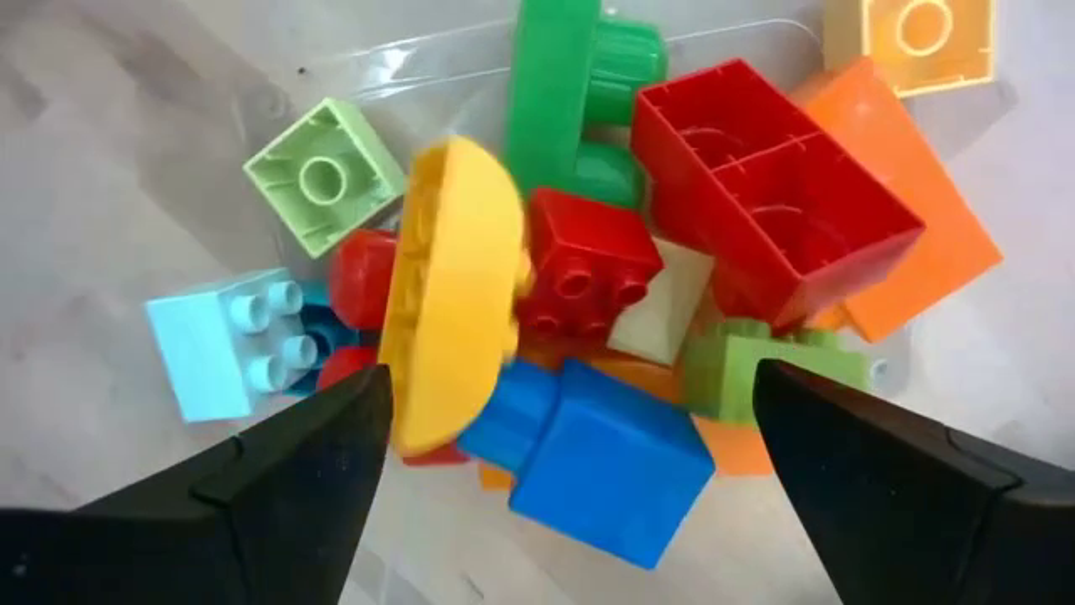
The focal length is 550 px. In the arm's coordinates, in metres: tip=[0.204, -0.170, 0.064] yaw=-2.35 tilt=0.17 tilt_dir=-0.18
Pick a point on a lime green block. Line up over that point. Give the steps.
Lime green block: at (326, 175)
Spot straight below the gripper: (586, 358)
Error right in the picture ≈ -0.075 m
Error up in the picture ≈ 0.043 m
Picture right, in the arm's axes = (cos(yaw), sin(yaw)) = (cos(-2.35), sin(-2.35)) = (-0.703, -0.711)
Picture up, in the arm's axes = (-sin(yaw), cos(yaw)) = (0.711, -0.703)
Move = error right * picture right + error up * picture up = -0.075 * (-0.703, -0.711) + 0.043 * (0.711, -0.703) = (0.083, 0.023) m
Goal = tip + move = (0.204, -0.170) + (0.083, 0.023) = (0.287, -0.147) m
Length of the move = sqrt(0.083^2 + 0.023^2) = 0.086 m
Lined up before the move (within 0.02 m)? 0.086 >= 0.02, so no
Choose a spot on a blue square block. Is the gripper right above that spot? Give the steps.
Blue square block: at (617, 471)
Spot straight below the gripper: (586, 358)
Error right in the picture ≈ 0.007 m
Error up in the picture ≈ -0.021 m
Picture right, in the arm's axes = (cos(yaw), sin(yaw)) = (cos(-2.35), sin(-2.35)) = (-0.703, -0.711)
Picture up, in the arm's axes = (-sin(yaw), cos(yaw)) = (0.711, -0.703)
Move = error right * picture right + error up * picture up = 0.007 * (-0.703, -0.711) + (-0.021) * (0.711, -0.703) = (-0.020, 0.010) m
Goal = tip + move = (0.204, -0.170) + (-0.020, 0.010) = (0.184, -0.160) m
Length of the move = sqrt((-0.020)^2 + 0.010^2) = 0.022 m
Lined up (within 0.02 m)? 0.022 >= 0.02, so no
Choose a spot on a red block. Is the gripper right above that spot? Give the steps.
Red block: at (766, 200)
Spot straight below the gripper: (586, 358)
Error right in the picture ≈ 0.039 m
Error up in the picture ≈ 0.037 m
Picture right, in the arm's axes = (cos(yaw), sin(yaw)) = (cos(-2.35), sin(-2.35)) = (-0.703, -0.711)
Picture up, in the arm's axes = (-sin(yaw), cos(yaw)) = (0.711, -0.703)
Move = error right * picture right + error up * picture up = 0.039 * (-0.703, -0.711) + 0.037 * (0.711, -0.703) = (-0.001, -0.054) m
Goal = tip + move = (0.204, -0.170) + (-0.001, -0.054) = (0.203, -0.224) m
Length of the move = sqrt((-0.001)^2 + (-0.054)^2) = 0.054 m
Lined up (within 0.02 m)? 0.054 >= 0.02, so no
